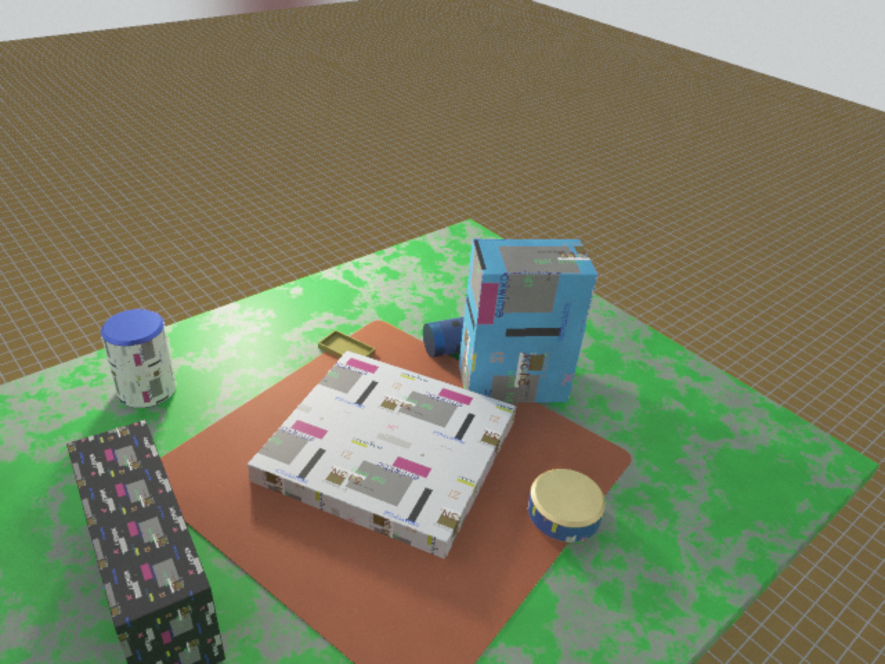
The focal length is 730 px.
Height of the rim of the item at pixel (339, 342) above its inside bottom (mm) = 8
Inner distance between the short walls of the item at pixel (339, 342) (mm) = 71
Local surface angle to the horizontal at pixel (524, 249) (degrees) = 0
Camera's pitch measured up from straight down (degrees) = 53
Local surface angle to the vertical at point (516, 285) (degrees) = 0
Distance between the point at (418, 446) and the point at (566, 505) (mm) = 188
